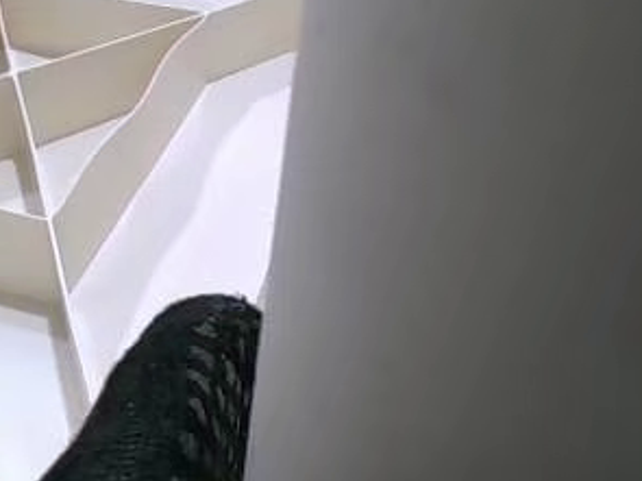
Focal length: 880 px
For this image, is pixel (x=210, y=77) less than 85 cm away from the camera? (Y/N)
Y
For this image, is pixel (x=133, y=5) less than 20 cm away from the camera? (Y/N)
N
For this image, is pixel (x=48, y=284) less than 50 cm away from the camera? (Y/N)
Y
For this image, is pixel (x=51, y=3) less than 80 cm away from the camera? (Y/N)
Y
